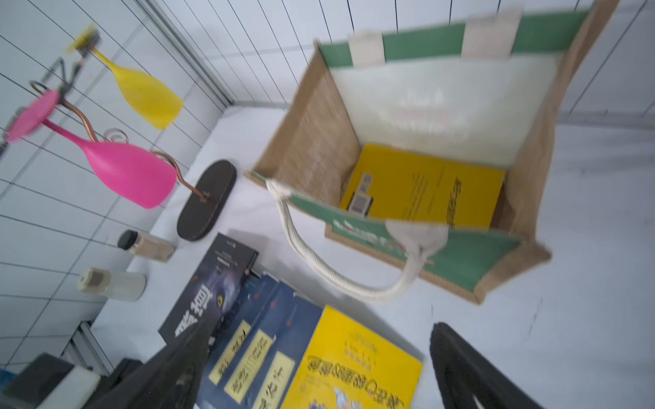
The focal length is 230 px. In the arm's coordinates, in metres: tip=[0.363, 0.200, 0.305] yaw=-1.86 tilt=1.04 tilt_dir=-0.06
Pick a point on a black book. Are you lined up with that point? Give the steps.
Black book: at (208, 297)
Going straight down, the gripper lands at: (388, 346)
Gap right in the image ≈ -0.317 m
Gap up in the image ≈ 0.072 m
Image right, in the arm's axes = (cos(yaw), sin(yaw)) = (cos(-1.86), sin(-1.86)) = (-0.285, -0.958)
Image up, in the arm's axes = (-sin(yaw), cos(yaw)) = (0.958, -0.285)
Move = gap right × image right + gap up × image up = -0.317 × (-0.285, -0.958) + 0.072 × (0.958, -0.285) = (0.159, 0.283) m
New position = tip + move = (0.363, 0.200) + (0.159, 0.283) = (0.522, 0.483) m
Length of the move = √(0.159² + 0.283²) = 0.325 m
Lined up (within 0.02 m)? 0.325 ≥ 0.02, so no
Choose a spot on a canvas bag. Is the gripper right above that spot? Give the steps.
Canvas bag: at (326, 155)
Going straight down, the gripper lands at: (388, 346)
Gap right in the image ≈ -0.045 m
Gap up in the image ≈ 0.226 m
Image right, in the arm's axes = (cos(yaw), sin(yaw)) = (cos(-1.86), sin(-1.86)) = (-0.285, -0.958)
Image up, in the arm's axes = (-sin(yaw), cos(yaw)) = (0.958, -0.285)
Move = gap right × image right + gap up × image up = -0.045 × (-0.285, -0.958) + 0.226 × (0.958, -0.285) = (0.229, -0.021) m
New position = tip + move = (0.363, 0.200) + (0.229, -0.021) = (0.592, 0.179) m
Length of the move = √(0.229² + (-0.021)²) = 0.230 m
Lined up (within 0.02 m)? 0.230 ≥ 0.02, so no
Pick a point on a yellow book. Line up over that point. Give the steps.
Yellow book: at (403, 185)
Going straight down, the gripper lands at: (388, 346)
Gap right in the image ≈ 0.056 m
Gap up in the image ≈ 0.208 m
Image right, in the arm's axes = (cos(yaw), sin(yaw)) = (cos(-1.86), sin(-1.86)) = (-0.285, -0.958)
Image up, in the arm's axes = (-sin(yaw), cos(yaw)) = (0.958, -0.285)
Move = gap right × image right + gap up × image up = 0.056 × (-0.285, -0.958) + 0.208 × (0.958, -0.285) = (0.183, -0.113) m
New position = tip + move = (0.363, 0.200) + (0.183, -0.113) = (0.546, 0.087) m
Length of the move = √(0.183² + (-0.113)²) = 0.215 m
Lined up already (within 0.02 m)? 0.215 ≥ 0.02, so no
